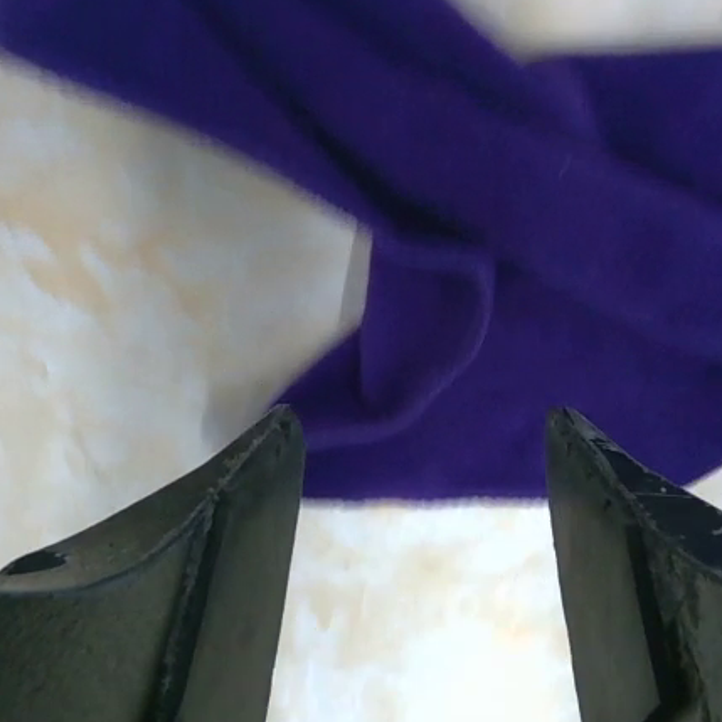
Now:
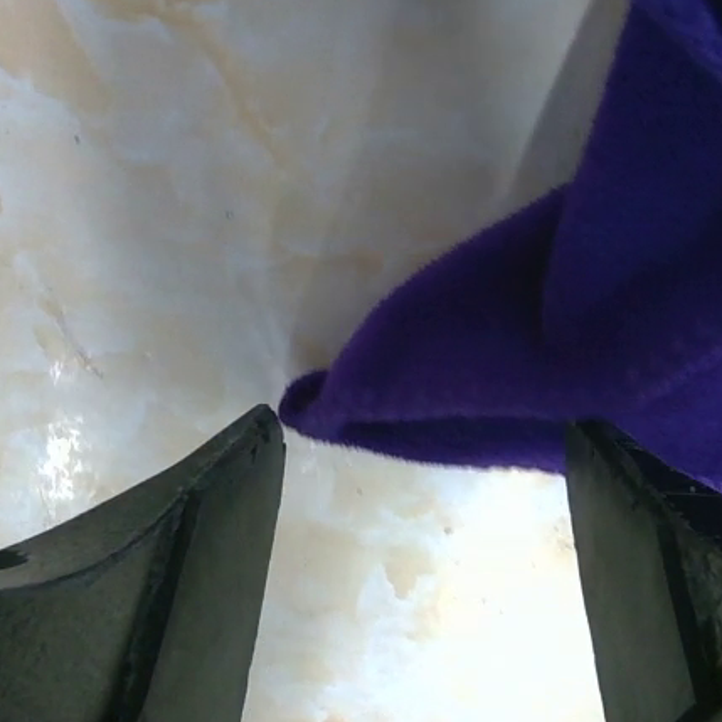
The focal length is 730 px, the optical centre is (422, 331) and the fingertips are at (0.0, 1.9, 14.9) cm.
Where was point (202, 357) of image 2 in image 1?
[168, 458]
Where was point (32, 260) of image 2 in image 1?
[66, 407]
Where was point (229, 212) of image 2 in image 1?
[182, 363]
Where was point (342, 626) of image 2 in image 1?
[287, 666]
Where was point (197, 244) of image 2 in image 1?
[165, 385]
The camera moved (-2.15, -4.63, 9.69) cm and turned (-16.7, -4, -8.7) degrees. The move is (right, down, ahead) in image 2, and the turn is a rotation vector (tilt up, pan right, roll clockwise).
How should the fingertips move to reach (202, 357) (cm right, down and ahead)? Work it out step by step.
Match in image 1: (168, 458)
Lens distortion: small
Without the rotation = (168, 458) rotated by (16.7, 4, 8.7) degrees = (224, 209)
Disparity in y = 209 − 357 = -148 px
Pixels from centre = 209 − 331 = -122 px
Depth = (focal length × move down − pixels from centre × move ahead) ÷ disparity = (730 × (-4.63) − (-122) × 9.69) ÷ (-148) = (-3379.9 − (-1182.18)) ÷ (-148) = -2197.72 ÷ (-148) = 14.8 cm
Right of the camera = (x − centre x) × depth ÷ focal length = (202 − 422) × 14.8 ÷ 730 = -4.5 cm
Down from the camera = (y − centre y) × depth ÷ focal length = (357 − 331) × 14.8 ÷ 730 = 0.5 cm
Offset = (right, down, depth) − fingertips = (-4.5, 0.5, 14.8) − (0.0, 1.9, 14.9) = (-4.5, -1.4, -0.1) cm
Between the fingers? maybe
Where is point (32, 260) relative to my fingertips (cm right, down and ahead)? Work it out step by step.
Match in image 1: (66, 407)
Lens distortion: small
Without the rotation = (66, 407) rotated by (16.7, 4, 8.7) degrees = (129, 143)
Disparity in y = 143 − 260 = -117 px
Pixels from centre = 143 − 331 = -188 px
Depth = (focal length × move down − pixels from centre × move ahead) ÷ disparity = (730 × (-4.63) − (-188) × 9.69) ÷ (-117) = (-3379.9 − (-1821.72)) ÷ (-117) = -1558.18 ÷ (-117) = 13.3 cm
Right of the camera = (x − centre x) × depth ÷ focal length = (32 − 422) × 13.3 ÷ 730 = -7.1 cm
Down from the camera = (y − centre y) × depth ÷ focal length = (260 − 331) × 13.3 ÷ 730 = -1.3 cm
Offset = (right, down, depth) − fingertips = (-7.1, -1.3, 13.3) − (0.0, 1.9, 14.9) = (-7.1, -3.2, -1.6) cm
Between the fingers? no
